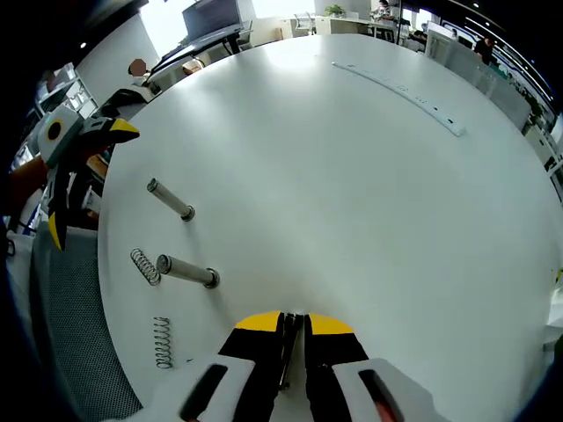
The offset in depth of point column 252, row 86 relative to point column 430, row 193 is 13 cm.
The distance from point column 223, row 105 to point column 252, row 86 is 7 cm.
The range from the camera to point column 266, row 81 is 27 cm.
Measured from the camera, the closer of point column 301, row 302 and point column 223, row 105 is point column 301, row 302.
The range from the camera to point column 369, row 122 is 19 cm.
From the lens, point column 337, row 275 is about 13 cm away.
The estimated distance from point column 266, row 81 to point column 430, row 193 is 33 cm.
The straight-line distance between point column 301, row 302 and point column 337, row 275 is 3 cm.
